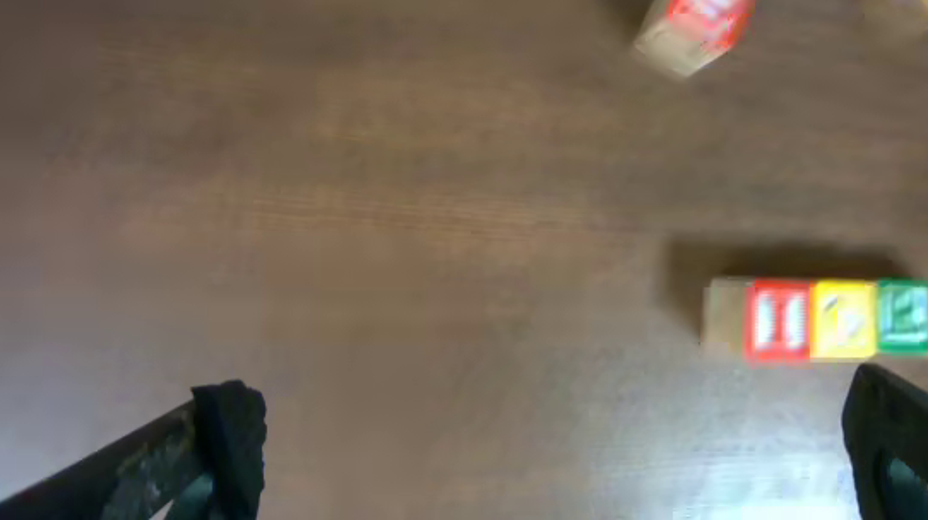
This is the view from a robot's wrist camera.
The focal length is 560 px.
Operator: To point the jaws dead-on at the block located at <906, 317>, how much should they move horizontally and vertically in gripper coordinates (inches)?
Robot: 6.1 inches to the right, 2.7 inches down
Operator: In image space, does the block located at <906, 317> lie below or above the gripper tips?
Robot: above
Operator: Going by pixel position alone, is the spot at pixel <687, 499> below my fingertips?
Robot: yes
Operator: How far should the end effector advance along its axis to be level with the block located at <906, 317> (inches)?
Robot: 4.7 inches
